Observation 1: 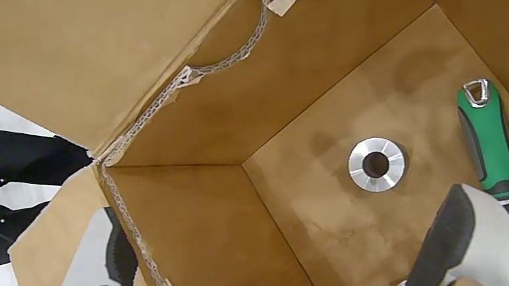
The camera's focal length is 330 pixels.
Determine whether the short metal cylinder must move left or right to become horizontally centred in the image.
left
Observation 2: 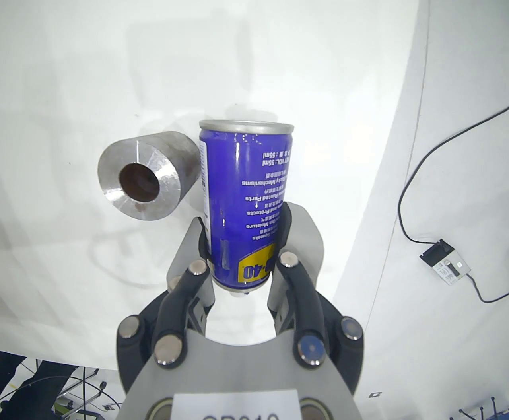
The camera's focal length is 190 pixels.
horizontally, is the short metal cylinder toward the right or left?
left
